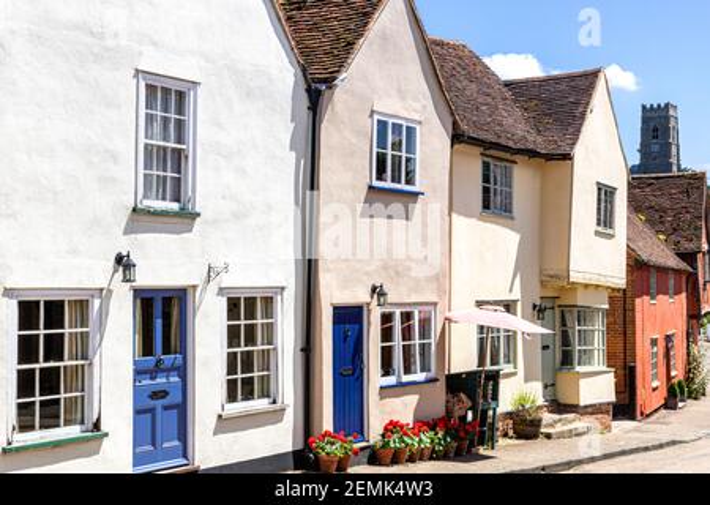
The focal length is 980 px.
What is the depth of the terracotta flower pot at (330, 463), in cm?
1393.0
